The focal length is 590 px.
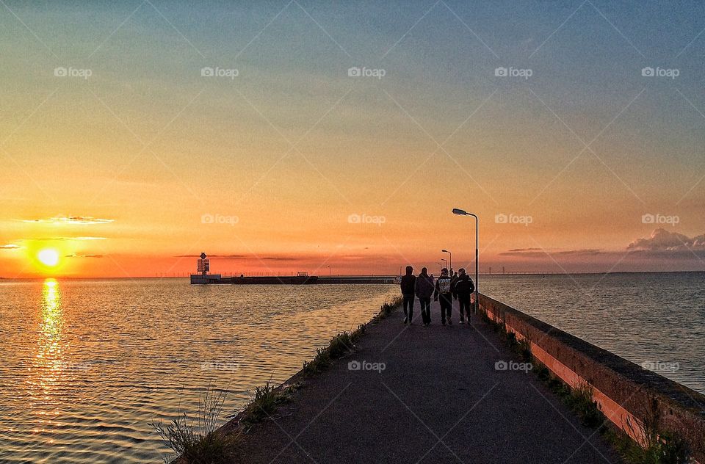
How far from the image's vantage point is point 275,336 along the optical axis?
2650 centimetres

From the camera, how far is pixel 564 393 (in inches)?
339

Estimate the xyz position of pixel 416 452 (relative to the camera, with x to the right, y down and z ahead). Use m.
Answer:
(0.67, 2.32, 6.18)

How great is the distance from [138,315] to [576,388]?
50.4m

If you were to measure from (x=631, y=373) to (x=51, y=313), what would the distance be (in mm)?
64800

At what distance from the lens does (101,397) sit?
13305mm

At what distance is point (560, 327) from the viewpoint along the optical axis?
38094 mm

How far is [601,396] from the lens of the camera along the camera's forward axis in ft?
24.5

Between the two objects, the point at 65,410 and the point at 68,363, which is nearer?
the point at 65,410

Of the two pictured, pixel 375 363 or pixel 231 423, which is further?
pixel 375 363

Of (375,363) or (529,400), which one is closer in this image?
(529,400)

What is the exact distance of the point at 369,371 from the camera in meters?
11.3

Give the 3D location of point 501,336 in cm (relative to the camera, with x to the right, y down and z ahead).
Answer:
(420, 296, 1662)

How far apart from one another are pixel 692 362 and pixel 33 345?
29.8 metres

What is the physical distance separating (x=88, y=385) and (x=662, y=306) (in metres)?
66.6

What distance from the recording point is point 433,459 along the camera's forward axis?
594 cm

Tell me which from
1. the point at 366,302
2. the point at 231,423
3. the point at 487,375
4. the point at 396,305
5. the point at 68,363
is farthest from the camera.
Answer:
the point at 366,302

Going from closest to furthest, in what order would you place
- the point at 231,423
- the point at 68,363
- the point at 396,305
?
the point at 231,423, the point at 68,363, the point at 396,305

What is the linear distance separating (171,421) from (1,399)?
623cm

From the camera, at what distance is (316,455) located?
6086 mm

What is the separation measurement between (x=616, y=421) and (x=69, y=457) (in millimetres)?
7522

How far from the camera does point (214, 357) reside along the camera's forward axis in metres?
19.9

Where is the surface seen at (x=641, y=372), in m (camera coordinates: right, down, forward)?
(3.48, 1.69, 7.08)
